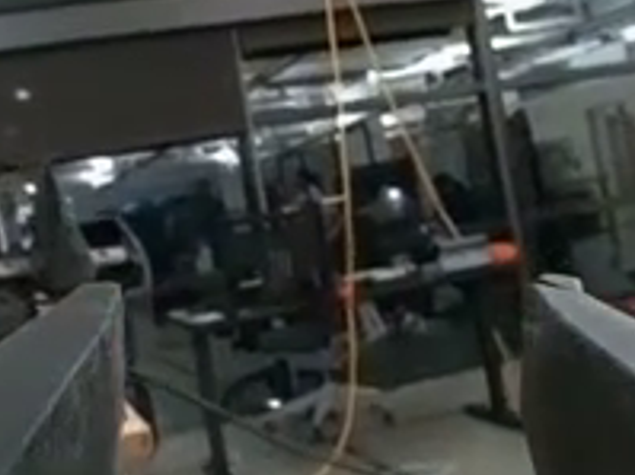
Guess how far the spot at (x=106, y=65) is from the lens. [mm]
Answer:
4735
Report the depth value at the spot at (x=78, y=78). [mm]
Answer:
4699
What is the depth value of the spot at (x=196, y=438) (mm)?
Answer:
4645
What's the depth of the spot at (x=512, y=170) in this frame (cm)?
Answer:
517.1
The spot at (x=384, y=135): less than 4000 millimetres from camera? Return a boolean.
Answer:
false
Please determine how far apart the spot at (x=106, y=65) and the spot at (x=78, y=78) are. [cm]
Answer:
14.6
